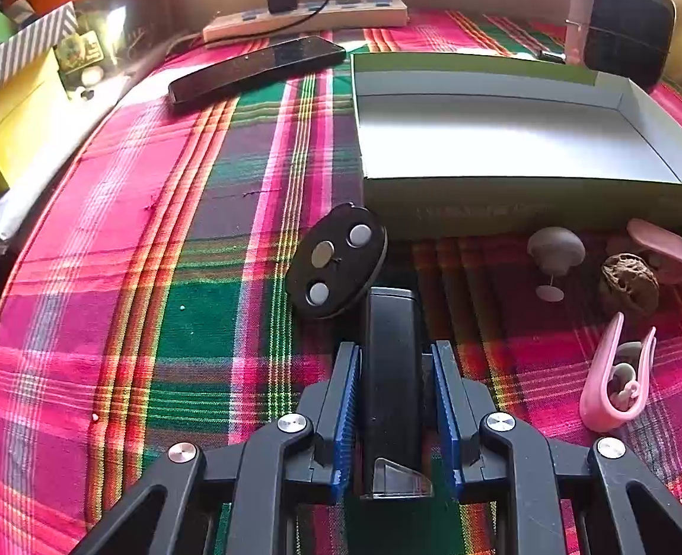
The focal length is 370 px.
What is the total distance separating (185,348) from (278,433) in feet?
0.263

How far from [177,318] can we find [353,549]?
114 millimetres

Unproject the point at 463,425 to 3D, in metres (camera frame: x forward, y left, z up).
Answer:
(0.075, -0.027, -0.034)

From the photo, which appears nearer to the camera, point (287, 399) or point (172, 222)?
point (287, 399)

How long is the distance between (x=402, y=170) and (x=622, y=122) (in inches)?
8.51

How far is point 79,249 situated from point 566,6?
2.355 ft

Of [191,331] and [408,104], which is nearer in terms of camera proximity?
[191,331]

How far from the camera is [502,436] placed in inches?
2.72

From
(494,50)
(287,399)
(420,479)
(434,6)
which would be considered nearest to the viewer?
(420,479)

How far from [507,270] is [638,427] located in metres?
0.090

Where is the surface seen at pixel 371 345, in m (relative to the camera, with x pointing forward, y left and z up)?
(0.108, -0.009, -0.020)

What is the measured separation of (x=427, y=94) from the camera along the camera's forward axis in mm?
239

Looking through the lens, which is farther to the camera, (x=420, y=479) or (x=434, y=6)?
(x=434, y=6)

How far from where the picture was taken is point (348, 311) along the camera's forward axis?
0.142 m

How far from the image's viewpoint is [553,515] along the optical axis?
4.6cm

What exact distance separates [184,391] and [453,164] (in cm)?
17.4

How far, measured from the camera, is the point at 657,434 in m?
0.094

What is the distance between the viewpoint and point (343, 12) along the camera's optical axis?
1.153ft

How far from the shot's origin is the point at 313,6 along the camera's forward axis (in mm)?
365

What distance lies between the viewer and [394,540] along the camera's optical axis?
0.094 metres

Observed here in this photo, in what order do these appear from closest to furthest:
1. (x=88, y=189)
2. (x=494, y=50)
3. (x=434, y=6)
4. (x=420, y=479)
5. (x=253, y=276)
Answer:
(x=420, y=479) → (x=253, y=276) → (x=88, y=189) → (x=494, y=50) → (x=434, y=6)

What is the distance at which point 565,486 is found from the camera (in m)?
0.058

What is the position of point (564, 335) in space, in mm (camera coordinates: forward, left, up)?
(127, -90, -25)
